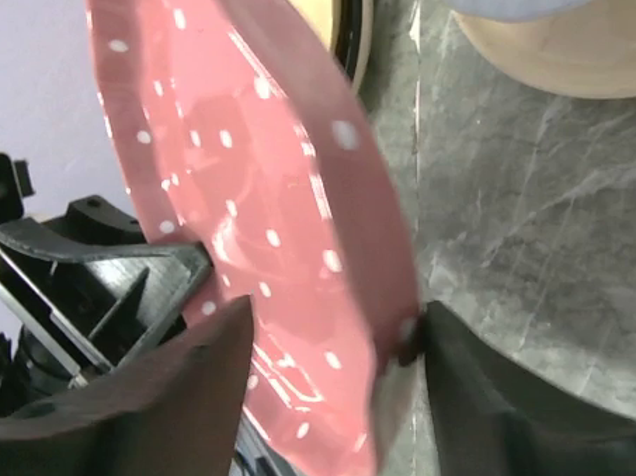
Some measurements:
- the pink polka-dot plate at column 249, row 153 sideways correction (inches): 1.3 left
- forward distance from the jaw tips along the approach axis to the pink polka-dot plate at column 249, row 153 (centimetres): 6.7
